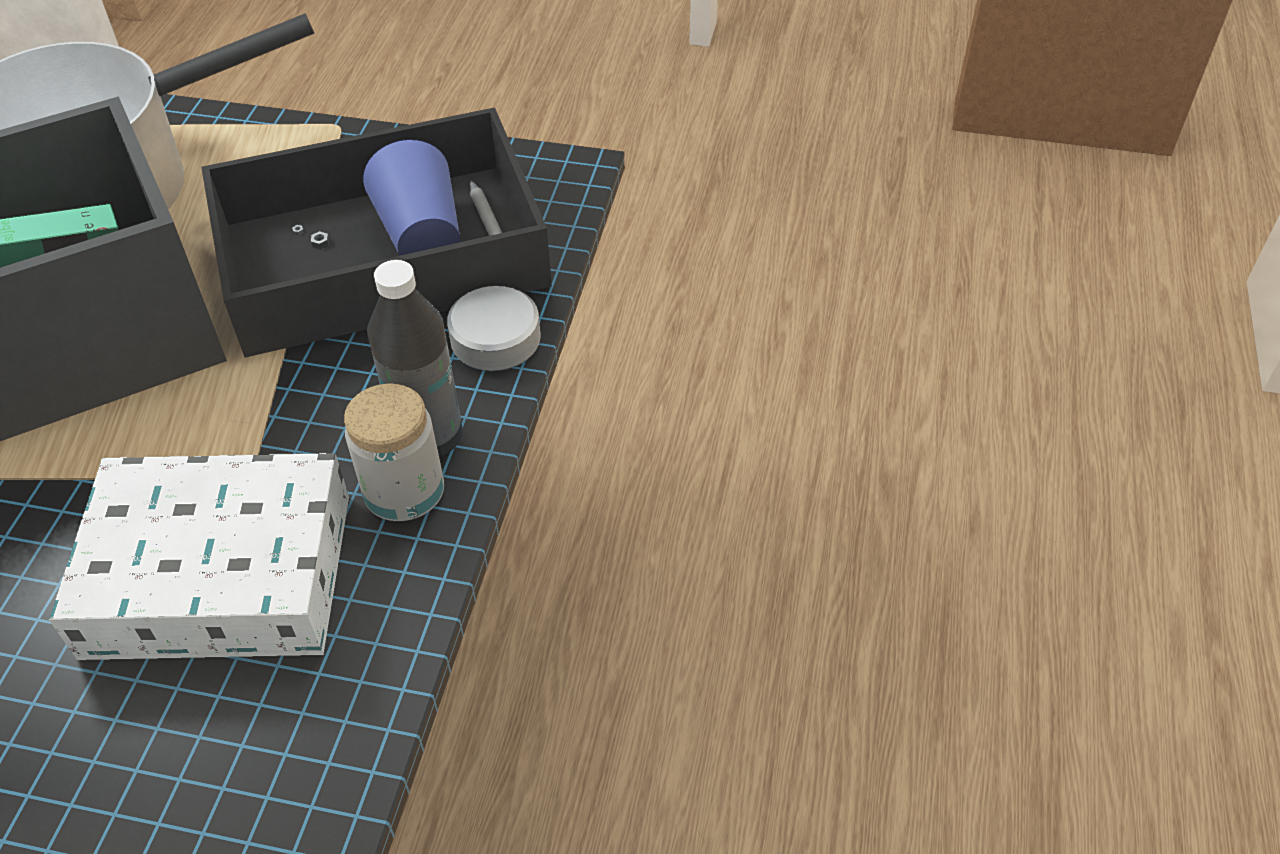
[request] Give me the depth of the point at 161,373.
A. 0.38 m B. 0.22 m C. 1.15 m D. 0.66 m
[reply] C
[request] Which is closest to the camera between the box at 204,558 and the nut at 317,241?
A. the nut B. the box
[reply] B
[request] Out of the point at 188,590 and the cup at 413,196, which is closer in?
A. the cup at 413,196 B. the point at 188,590
[reply] B
[request] So how far away from us is the can at 494,328 in this picture?
A. 3.32 m B. 1.95 m C. 0.68 m D. 1.15 m
[reply] D
[request] Which has the larger distance to the camera, the point at 1183,774 or the point at 179,376?
A. the point at 1183,774 B. the point at 179,376
[reply] A
[request] From this vantage point, how far off is the point at 281,155?
A. 0.79 m B. 1.25 m
[reply] B
